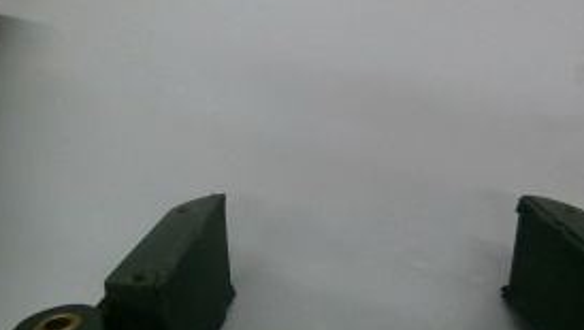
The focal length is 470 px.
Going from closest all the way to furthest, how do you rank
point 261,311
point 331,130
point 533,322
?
1. point 533,322
2. point 261,311
3. point 331,130

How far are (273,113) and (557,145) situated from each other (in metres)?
0.089

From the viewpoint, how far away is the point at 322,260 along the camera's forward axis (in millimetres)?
126

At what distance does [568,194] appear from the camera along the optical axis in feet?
0.421

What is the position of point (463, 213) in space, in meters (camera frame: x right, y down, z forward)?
(0.050, 0.014, 0.129)

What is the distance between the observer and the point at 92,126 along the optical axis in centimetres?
15.2

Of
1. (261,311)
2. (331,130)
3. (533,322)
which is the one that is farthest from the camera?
(331,130)

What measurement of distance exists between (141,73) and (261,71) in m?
0.040

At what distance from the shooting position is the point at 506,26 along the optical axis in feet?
0.524

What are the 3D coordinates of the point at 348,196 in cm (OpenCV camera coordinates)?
(1.7, 0.9, 13.5)

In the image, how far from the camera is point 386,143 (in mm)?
142

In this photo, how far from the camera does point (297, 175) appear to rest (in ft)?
0.456

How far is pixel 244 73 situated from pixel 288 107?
0.020 metres

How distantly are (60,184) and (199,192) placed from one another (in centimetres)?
4.1

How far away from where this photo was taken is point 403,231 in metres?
0.128

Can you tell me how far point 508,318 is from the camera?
0.104 meters

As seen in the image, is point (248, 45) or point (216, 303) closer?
point (216, 303)

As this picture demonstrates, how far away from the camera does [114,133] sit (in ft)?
0.493

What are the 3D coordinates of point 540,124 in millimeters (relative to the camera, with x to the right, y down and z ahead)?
(78, -13, 140)

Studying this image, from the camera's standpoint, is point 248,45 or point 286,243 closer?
point 286,243

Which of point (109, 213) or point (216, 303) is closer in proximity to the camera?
point (216, 303)

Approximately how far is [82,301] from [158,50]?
0.280ft

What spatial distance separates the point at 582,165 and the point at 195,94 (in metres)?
0.123
